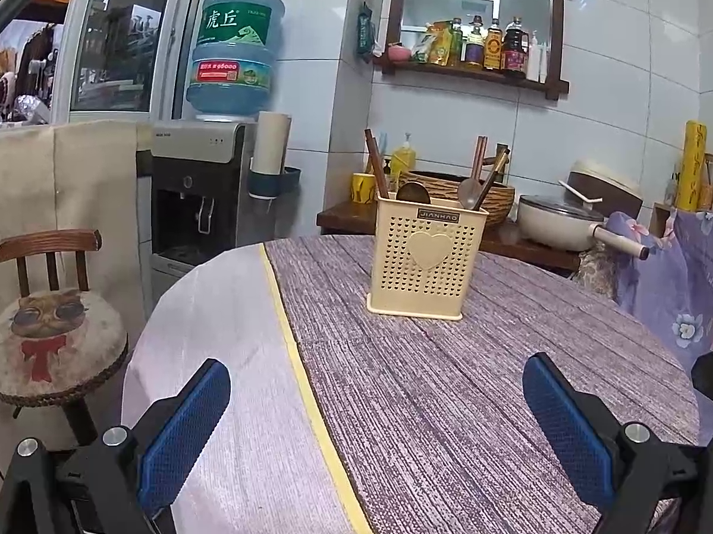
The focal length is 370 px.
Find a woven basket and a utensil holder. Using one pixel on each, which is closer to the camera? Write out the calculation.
Woven basket: at (441, 186), depth ≈ 100.8 cm
Utensil holder: at (425, 245), depth ≈ 45.5 cm
Compare the depths: 45.5 < 100.8
Closer: utensil holder
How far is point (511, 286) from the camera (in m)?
0.651
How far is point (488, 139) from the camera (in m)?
1.331
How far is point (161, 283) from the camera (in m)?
1.002
